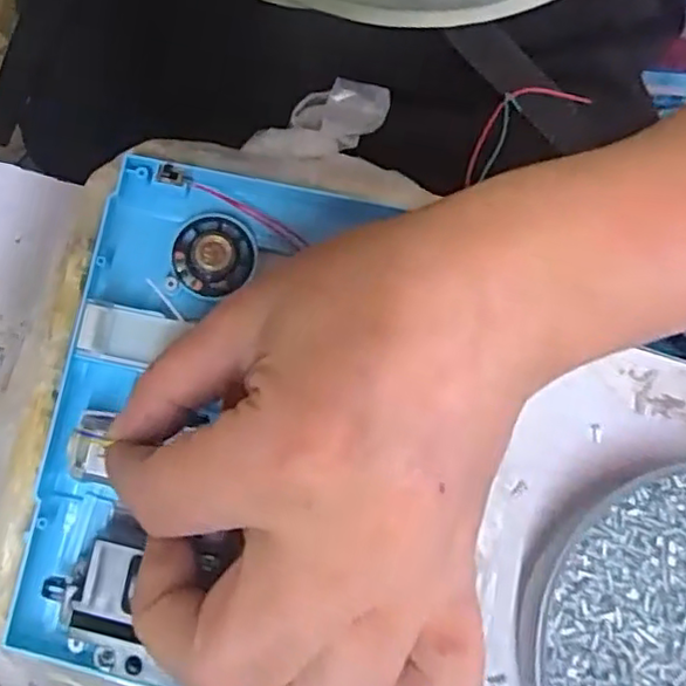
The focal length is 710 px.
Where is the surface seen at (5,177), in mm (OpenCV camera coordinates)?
(-140, -68, 264)

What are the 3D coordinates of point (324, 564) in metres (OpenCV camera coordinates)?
(-0.007, 0.045, 0.163)

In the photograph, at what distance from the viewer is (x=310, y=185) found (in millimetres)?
259

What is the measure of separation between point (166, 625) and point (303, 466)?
55 mm

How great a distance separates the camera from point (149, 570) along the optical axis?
0.185 metres

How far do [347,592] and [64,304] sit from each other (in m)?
0.128

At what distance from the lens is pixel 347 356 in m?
0.165

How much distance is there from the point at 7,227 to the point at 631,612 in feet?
0.858

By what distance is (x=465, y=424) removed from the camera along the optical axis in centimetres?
18.2

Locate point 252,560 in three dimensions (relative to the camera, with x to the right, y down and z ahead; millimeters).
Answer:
(-23, 47, 168)

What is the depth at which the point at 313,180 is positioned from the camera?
260 mm

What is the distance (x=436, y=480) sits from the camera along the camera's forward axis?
0.567ft

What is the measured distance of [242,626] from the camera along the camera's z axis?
162 millimetres

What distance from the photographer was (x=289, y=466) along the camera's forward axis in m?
0.157

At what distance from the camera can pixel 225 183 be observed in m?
0.248
